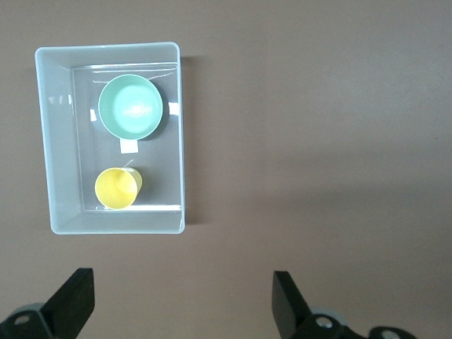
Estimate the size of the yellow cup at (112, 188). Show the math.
Real size ≈ 8.1 cm
Edges: (94, 188), (140, 188)
Size in the image = 140 - 94 = 46 px
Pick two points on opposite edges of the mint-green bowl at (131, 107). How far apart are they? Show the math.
Real size ≈ 12.3 cm
Edges: (130, 74), (130, 140)
Size in the image = 140 - 74 = 66 px
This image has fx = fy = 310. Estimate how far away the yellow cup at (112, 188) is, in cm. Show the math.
Depth = focal length × real size / size in the image = 310 × 8.1 / 46 = 54.6 cm
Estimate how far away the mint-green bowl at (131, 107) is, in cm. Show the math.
Depth = focal length × real size / size in the image = 310 × 12.3 / 66 = 57.8 cm
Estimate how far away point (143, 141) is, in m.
0.612
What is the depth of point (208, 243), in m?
0.635
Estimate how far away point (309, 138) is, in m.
0.596
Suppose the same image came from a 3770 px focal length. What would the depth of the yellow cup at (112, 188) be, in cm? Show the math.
Depth = focal length × real size / size in the image = 3770 × 8.1 / 46 = 663.8 cm
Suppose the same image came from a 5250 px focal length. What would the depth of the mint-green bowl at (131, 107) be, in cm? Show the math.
Depth = focal length × real size / size in the image = 5250 × 12.3 / 66 = 978.4 cm
